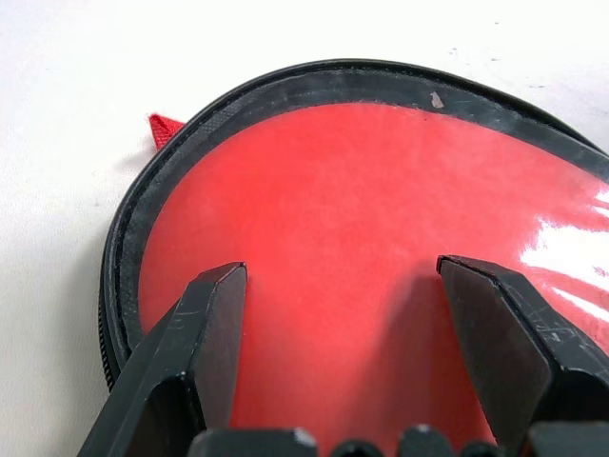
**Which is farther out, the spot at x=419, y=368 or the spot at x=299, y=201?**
the spot at x=299, y=201

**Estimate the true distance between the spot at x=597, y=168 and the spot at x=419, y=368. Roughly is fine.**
about 0.11m

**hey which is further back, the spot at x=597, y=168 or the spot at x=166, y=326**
the spot at x=597, y=168

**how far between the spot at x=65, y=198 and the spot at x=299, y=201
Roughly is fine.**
about 0.09m

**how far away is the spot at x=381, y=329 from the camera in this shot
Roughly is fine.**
about 0.10m

